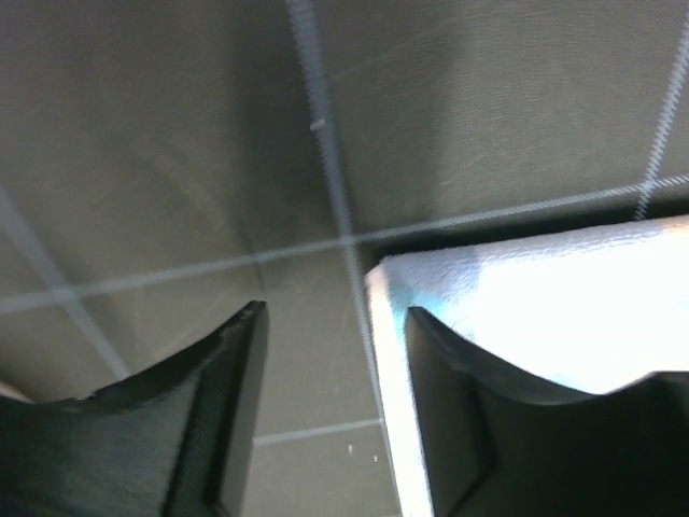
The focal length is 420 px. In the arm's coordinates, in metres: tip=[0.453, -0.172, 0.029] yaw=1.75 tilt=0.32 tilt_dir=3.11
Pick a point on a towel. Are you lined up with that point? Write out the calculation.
Towel: at (582, 307)
Going straight down, the gripper lands at: (334, 291)
Gap right in the image ≈ 0.097 m
Gap up in the image ≈ -0.007 m
Image right, in the arm's axes = (cos(yaw), sin(yaw)) = (cos(1.75), sin(1.75)) = (-0.178, 0.984)
Image up, in the arm's axes = (-sin(yaw), cos(yaw)) = (-0.984, -0.178)
Move = gap right × image right + gap up × image up = 0.097 × (-0.178, 0.984) + (-0.007) × (-0.984, -0.178) = (-0.010, 0.097) m
Target = tip + move = (0.453, -0.172) + (-0.010, 0.097) = (0.443, -0.075) m
Distance to move = √((-0.010)² + 0.097²) = 0.098 m
Lined up (within 0.02 m)? 0.098 ≥ 0.02, so no
